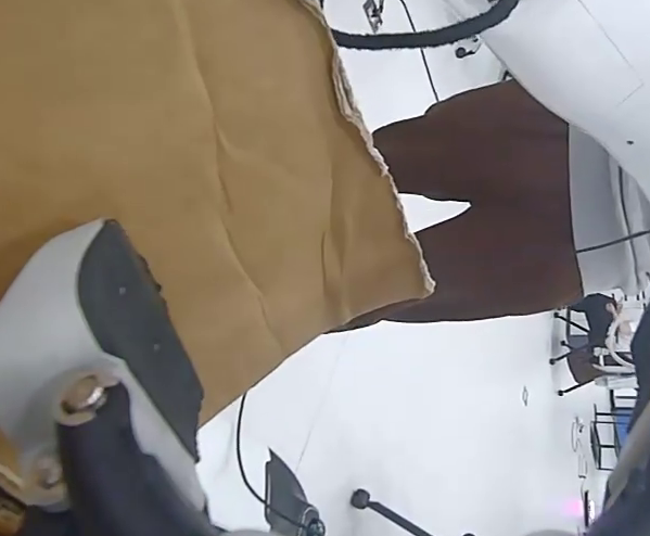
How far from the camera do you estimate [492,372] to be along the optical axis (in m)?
2.898

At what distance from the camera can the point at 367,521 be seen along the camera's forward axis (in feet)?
5.595

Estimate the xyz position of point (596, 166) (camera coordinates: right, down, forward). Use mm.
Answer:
(373, -139, 664)

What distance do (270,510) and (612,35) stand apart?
0.807 meters

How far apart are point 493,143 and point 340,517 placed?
1265 millimetres

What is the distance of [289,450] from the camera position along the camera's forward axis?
144.7 cm

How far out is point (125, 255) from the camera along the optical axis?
0.362ft

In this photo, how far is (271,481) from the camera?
87.2 centimetres

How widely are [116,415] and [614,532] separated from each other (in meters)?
0.073

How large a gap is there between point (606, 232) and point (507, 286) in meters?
0.171

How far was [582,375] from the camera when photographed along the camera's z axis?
4.179 m

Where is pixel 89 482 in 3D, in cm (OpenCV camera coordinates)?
(-3.3, 3.0, 7.8)

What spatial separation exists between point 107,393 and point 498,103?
795mm

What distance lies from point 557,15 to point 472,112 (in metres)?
0.532

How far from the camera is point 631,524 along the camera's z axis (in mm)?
64

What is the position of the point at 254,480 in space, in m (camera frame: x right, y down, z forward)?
(-0.107, 0.327, 0.838)

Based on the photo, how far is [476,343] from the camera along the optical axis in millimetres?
2751

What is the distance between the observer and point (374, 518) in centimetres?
175.2
